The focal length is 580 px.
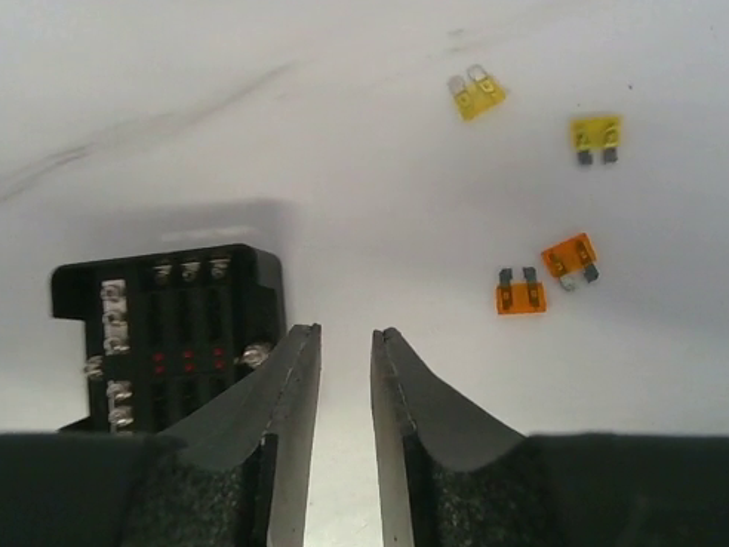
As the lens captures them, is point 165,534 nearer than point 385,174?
Yes

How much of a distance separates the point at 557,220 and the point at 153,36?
198 mm

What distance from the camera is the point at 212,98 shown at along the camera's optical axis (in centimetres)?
25.8

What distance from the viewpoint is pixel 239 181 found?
25.3 cm

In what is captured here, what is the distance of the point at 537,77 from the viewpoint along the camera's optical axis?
23.5 centimetres

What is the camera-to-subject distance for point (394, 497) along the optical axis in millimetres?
109

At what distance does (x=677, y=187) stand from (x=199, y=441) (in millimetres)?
213

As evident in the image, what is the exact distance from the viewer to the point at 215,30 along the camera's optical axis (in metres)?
0.259

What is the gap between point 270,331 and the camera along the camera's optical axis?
23.1 cm

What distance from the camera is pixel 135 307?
0.230 metres

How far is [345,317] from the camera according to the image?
24.2 cm

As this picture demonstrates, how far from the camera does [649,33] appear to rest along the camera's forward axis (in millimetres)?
229

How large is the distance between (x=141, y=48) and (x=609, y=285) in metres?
0.229

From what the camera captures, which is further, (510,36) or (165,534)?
(510,36)

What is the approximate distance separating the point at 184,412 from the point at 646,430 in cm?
17.7

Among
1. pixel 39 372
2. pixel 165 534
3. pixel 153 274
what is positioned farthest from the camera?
pixel 39 372

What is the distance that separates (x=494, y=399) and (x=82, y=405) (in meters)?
0.181

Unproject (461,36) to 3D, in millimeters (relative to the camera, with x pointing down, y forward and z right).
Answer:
(-99, 241, 40)

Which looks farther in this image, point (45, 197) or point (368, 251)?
point (45, 197)

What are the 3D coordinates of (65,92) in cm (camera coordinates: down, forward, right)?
(-8.5, 27.0, -14.1)

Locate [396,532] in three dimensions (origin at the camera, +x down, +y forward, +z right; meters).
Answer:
(0.047, 0.106, 0.006)

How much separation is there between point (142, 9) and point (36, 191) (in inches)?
3.89

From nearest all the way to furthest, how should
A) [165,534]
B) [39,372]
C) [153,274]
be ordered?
[165,534]
[153,274]
[39,372]
